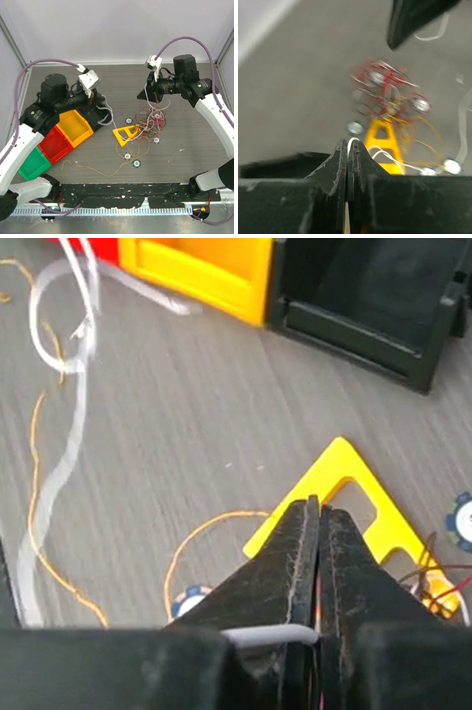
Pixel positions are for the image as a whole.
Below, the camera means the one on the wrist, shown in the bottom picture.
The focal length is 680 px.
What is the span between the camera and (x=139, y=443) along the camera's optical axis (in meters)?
0.493

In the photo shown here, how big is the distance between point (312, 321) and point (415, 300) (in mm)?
79

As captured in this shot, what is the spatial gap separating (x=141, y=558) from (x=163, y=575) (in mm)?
20

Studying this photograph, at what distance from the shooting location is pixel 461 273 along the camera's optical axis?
363mm

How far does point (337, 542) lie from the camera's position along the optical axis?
0.116 metres

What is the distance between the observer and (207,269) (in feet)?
1.479

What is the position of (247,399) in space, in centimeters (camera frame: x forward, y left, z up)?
(47.4, -0.9, 5.3)

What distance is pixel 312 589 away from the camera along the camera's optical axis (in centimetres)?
9.7

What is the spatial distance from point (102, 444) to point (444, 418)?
0.244 m

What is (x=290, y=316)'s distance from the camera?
43.3cm

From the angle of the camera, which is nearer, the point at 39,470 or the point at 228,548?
the point at 228,548

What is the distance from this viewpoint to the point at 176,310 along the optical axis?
50.9 cm

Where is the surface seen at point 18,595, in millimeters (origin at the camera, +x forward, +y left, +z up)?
(497, 148, -84)

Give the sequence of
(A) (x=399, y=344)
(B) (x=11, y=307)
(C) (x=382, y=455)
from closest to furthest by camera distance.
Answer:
(A) (x=399, y=344) → (C) (x=382, y=455) → (B) (x=11, y=307)

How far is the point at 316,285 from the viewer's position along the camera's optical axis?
0.467 meters

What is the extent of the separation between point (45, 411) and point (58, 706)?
512mm

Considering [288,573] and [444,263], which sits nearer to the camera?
[288,573]

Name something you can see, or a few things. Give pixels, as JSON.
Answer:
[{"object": "thin white wire", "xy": [79, 363]}]
